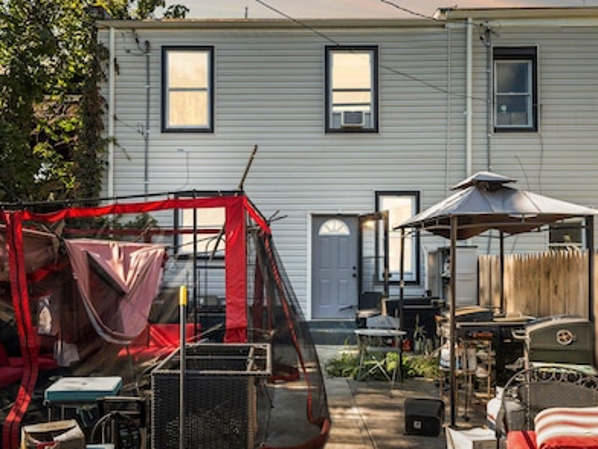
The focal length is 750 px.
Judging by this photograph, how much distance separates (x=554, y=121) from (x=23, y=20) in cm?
1037

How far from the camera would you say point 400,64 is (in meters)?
14.4

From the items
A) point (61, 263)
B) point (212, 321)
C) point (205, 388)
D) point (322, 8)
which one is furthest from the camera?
point (322, 8)

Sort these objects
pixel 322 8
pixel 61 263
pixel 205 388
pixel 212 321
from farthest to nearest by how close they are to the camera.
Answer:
1. pixel 322 8
2. pixel 212 321
3. pixel 61 263
4. pixel 205 388

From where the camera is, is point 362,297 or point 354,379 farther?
point 362,297

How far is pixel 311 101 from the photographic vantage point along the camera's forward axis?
14385 millimetres

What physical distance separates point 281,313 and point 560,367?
330cm

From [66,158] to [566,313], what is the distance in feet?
37.3

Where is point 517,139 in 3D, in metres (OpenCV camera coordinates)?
(4.22, -1.64, 14.42)

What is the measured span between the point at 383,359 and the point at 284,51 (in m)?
6.66

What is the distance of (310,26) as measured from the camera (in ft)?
46.9

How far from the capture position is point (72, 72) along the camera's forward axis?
15761 mm

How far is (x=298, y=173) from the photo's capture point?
14385mm

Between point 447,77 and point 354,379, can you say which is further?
point 447,77

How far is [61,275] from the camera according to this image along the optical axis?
7253 millimetres

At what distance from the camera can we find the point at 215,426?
4.69m

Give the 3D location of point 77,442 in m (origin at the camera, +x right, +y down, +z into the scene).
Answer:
(-1.06, 1.03, 3.59)

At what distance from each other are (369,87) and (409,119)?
99 cm

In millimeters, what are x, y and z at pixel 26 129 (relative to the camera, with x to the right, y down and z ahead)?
(-5362, -1877, 14559)

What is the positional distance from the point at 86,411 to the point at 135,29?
10130 millimetres

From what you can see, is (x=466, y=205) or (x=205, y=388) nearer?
(x=205, y=388)

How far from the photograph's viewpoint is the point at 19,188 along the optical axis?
13667 mm

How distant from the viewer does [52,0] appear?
16.3 m
